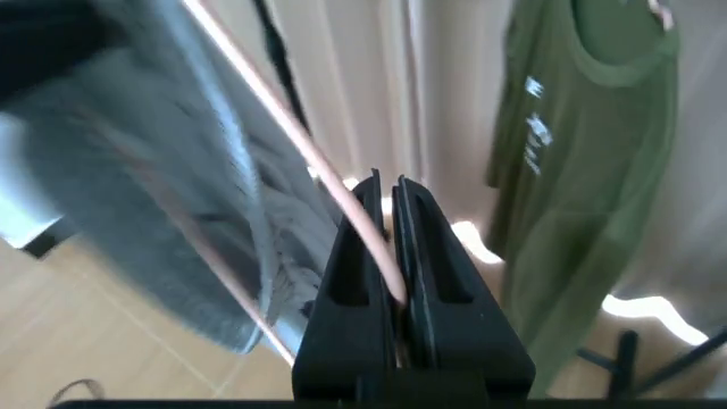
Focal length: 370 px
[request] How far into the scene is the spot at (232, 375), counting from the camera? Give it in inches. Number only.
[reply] 37.9
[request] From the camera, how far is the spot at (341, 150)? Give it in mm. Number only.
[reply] 1165
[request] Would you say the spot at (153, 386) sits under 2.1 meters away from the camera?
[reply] yes
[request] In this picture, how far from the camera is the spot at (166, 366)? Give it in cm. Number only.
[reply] 100.4
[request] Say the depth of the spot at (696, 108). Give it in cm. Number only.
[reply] 59.9
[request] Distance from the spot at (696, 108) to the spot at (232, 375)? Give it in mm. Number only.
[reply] 1132
